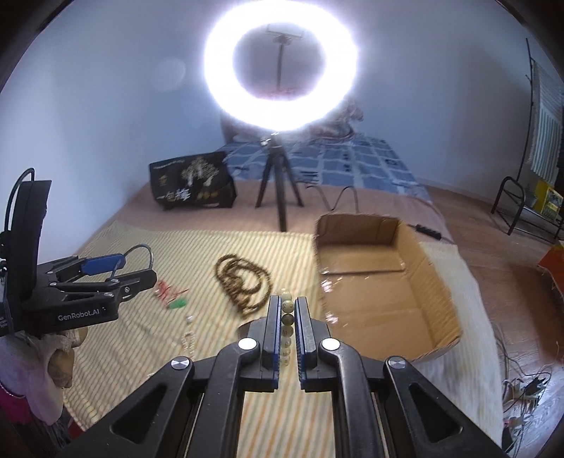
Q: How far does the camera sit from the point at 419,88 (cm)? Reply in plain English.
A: The range from the camera to the point at 419,88 is 103 centimetres.
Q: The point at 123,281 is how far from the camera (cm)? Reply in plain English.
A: The range from the camera to the point at 123,281 is 14 centimetres.
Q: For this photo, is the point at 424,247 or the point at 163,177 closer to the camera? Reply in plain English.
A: Looking at the point at 424,247 and the point at 163,177, what sits nearer the lens is the point at 424,247.
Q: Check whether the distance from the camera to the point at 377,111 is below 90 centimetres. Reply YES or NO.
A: NO
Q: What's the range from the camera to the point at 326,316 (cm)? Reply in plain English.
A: Relative to the camera, the point at 326,316 sits at a depth of 28 centimetres.
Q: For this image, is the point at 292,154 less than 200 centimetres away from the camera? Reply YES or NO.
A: YES
